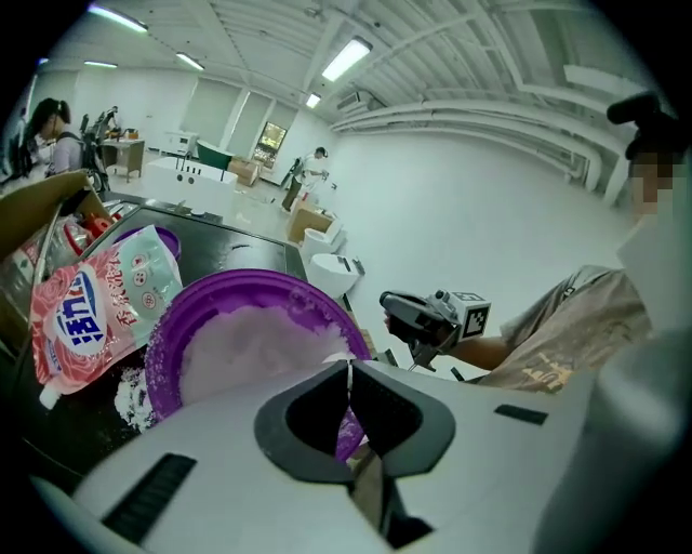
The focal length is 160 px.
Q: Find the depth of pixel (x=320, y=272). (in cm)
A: 194.7
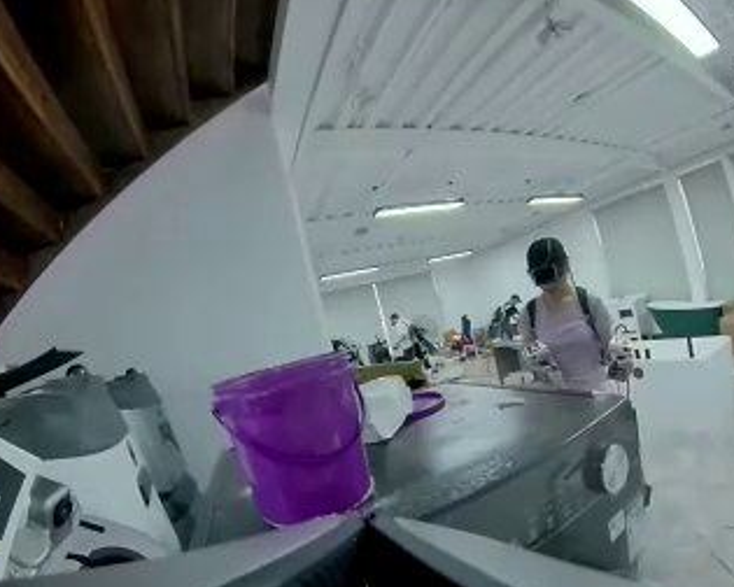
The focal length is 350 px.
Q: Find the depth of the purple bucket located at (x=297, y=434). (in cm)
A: 32.0
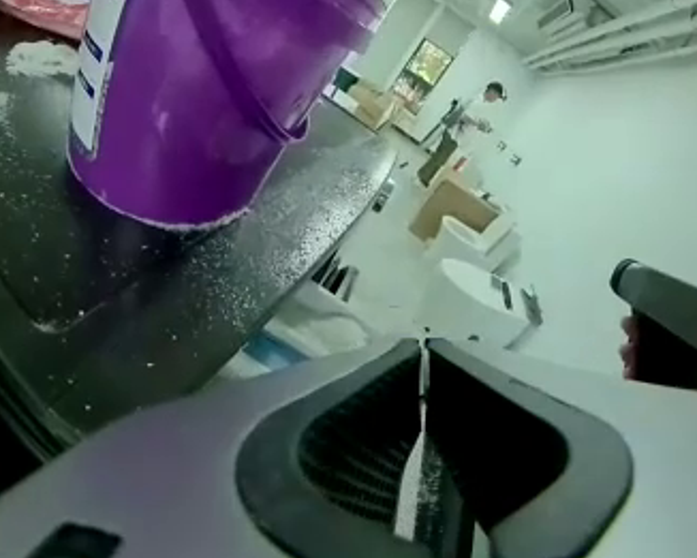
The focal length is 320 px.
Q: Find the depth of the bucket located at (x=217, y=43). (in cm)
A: 10.3
